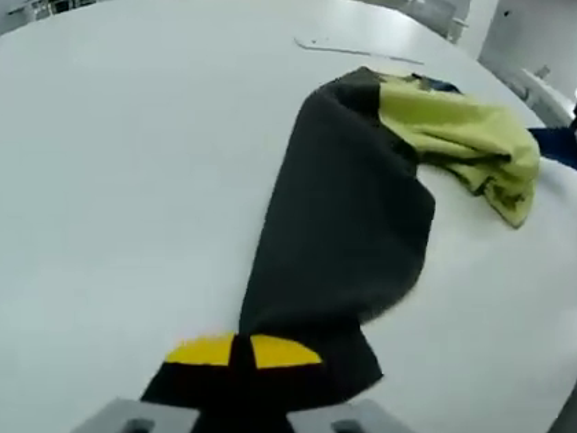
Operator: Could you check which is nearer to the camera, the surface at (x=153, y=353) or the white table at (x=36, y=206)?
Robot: The surface at (x=153, y=353), it seems.
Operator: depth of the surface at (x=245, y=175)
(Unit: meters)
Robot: Roughly 0.217m from the viewpoint.
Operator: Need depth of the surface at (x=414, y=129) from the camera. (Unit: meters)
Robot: Estimated at 0.293m.
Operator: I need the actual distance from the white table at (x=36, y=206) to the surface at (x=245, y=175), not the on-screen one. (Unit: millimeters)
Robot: Roughly 172mm in a straight line.
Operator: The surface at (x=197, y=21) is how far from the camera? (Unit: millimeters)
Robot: I'd estimate 448mm.
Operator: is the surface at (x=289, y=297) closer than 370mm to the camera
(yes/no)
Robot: yes
